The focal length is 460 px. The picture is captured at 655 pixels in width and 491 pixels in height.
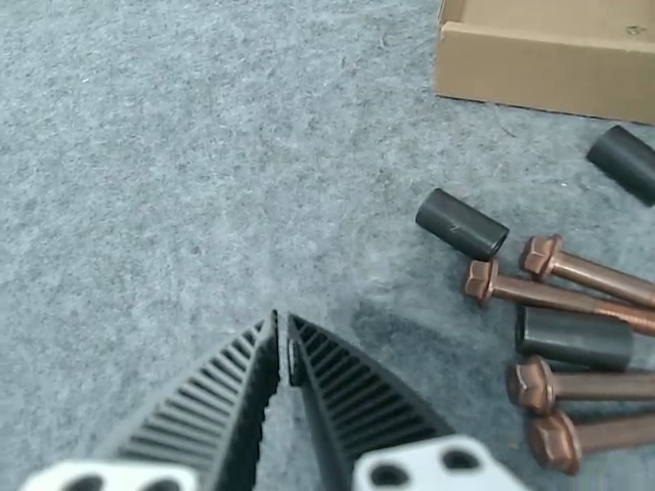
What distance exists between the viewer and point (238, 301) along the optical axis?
17.9 centimetres

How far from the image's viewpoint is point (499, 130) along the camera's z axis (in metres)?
0.195

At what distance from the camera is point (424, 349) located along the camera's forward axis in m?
0.167

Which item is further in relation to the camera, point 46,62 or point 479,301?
point 46,62

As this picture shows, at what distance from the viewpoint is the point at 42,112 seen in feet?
0.727

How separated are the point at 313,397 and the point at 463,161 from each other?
0.129m

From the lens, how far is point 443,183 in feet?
0.619

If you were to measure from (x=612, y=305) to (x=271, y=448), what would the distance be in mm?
123

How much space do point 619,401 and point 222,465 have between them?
12.9 centimetres

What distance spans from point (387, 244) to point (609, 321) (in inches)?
3.07

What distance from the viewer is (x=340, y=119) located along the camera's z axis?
205mm

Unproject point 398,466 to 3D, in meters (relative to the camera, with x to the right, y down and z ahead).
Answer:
(0.012, 0.034, 0.071)

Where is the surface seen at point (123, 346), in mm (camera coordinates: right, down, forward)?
(-75, 39, 178)

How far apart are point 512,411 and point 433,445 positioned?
0.321ft

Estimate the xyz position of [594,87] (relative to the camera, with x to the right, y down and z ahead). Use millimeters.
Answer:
(105, -60, 178)

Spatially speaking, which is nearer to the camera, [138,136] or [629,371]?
[629,371]

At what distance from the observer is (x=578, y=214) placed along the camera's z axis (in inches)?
7.04

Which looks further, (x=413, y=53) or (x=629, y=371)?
(x=413, y=53)

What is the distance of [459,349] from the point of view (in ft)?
0.544

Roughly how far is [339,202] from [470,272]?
0.060 m

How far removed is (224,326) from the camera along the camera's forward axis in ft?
0.576
